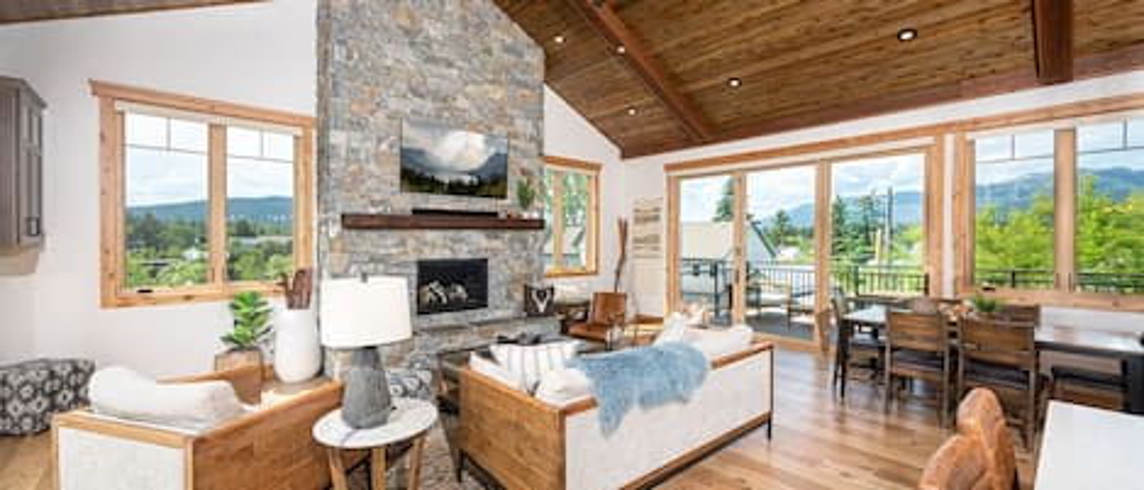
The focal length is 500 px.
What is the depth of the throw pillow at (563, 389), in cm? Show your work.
Edges: (536, 387), (592, 387)
Physical size ≈ 26.2 cm
Size in the image = 592 − 536 = 56 px
Depth = focal length × physical size ÷ size in the image = 500 × 26.2 ÷ 56 = 233.9 cm
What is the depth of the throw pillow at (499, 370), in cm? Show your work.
Edges: (469, 358), (526, 389)
Physical size ≈ 34.9 cm
Size in the image = √((526 − 469)² + (389 − 358)²) = 65 px
Depth = focal length × physical size ÷ size in the image = 500 × 34.9 ÷ 65 = 268.5 cm
